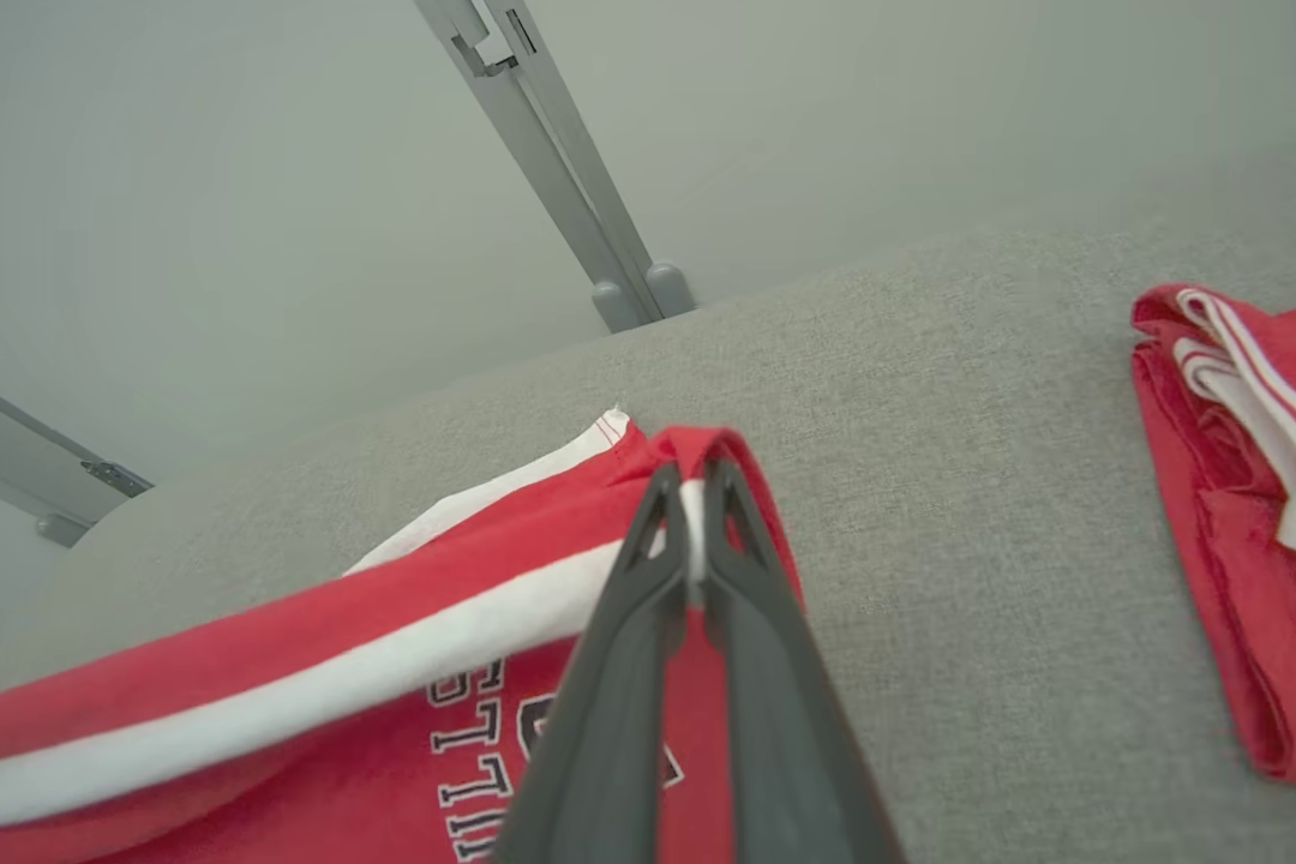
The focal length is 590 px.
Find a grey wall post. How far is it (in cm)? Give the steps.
Position in the image: (571, 167)
Edges: (522, 173), (588, 133)
Apparent span = √((588 - 522)² + (173 - 133)²) = 77 px
Real span ≈ 7.6 cm
Distance = focal length · real span / apparent span = 590 · 7.6 / 77 = 58.2 cm
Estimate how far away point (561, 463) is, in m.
0.299
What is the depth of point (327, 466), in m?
0.403
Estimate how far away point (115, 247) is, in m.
0.667
